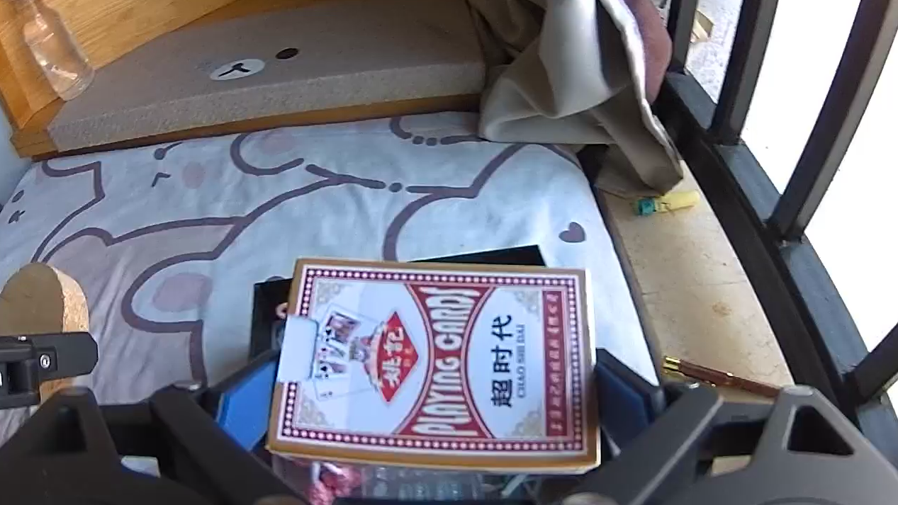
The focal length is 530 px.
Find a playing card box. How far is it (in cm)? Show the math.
Location: (402, 363)
Opposite edges: (280, 358), (592, 372)
Span in the image = √((592 − 280)² + (372 − 358)²) = 312 px
True span ≈ 7.4 cm
Depth = focal length × true span / span in the image = 530 × 7.4 / 312 = 12.6 cm
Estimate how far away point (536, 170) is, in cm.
51.4
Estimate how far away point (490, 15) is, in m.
0.607
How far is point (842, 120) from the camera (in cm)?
27.1
